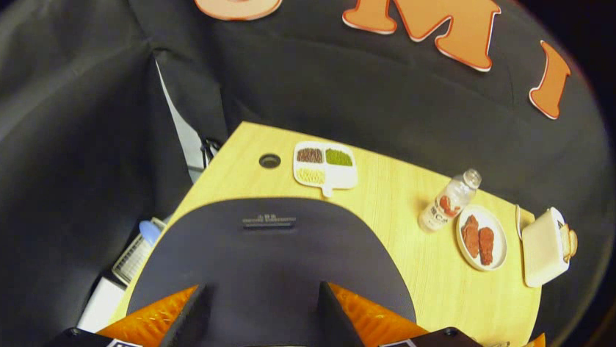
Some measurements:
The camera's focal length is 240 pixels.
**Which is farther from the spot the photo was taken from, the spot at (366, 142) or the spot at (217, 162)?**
the spot at (366, 142)

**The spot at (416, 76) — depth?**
about 0.509m

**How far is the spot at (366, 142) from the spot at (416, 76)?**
about 0.290m

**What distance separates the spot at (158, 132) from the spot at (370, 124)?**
about 0.863m

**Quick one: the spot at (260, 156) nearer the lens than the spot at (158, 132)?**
yes

